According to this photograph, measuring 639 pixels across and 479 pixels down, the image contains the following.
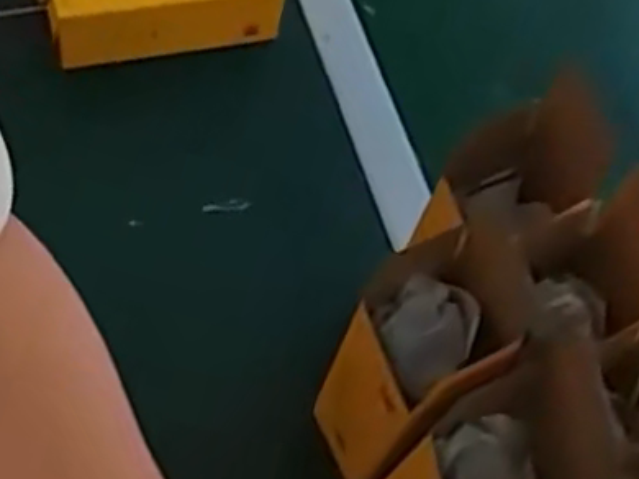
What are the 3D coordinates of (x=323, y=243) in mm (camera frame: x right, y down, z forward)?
(3, 3, 815)

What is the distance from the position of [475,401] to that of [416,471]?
0.07 meters

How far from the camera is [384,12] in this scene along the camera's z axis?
1274 millimetres

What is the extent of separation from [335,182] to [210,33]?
15.4 centimetres

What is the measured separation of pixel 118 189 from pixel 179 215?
0.184ft

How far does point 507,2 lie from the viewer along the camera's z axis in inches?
47.45

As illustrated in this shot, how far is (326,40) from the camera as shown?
0.84 metres

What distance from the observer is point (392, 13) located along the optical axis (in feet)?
4.17

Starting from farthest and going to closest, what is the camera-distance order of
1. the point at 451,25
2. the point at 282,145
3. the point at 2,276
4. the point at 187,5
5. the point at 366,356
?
the point at 451,25, the point at 282,145, the point at 187,5, the point at 366,356, the point at 2,276

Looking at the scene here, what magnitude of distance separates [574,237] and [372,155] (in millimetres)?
342

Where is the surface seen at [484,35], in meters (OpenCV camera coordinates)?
(0.200, -0.251, 1.254)

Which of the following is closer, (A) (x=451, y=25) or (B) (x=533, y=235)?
(B) (x=533, y=235)

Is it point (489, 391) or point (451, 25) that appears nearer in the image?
point (489, 391)

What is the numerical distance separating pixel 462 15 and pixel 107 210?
0.59m

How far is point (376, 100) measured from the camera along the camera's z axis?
84.9 centimetres

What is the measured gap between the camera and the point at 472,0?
1.21m

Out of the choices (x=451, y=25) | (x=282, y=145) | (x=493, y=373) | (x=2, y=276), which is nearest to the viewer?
(x=2, y=276)

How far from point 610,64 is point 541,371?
84.6cm

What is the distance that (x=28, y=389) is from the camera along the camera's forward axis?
31.4 centimetres

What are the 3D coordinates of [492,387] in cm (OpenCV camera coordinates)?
(8.3, 7.2, 49.3)

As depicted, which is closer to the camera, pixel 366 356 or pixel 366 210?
pixel 366 356

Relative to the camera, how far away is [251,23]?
2.526ft

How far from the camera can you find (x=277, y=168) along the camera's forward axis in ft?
2.65
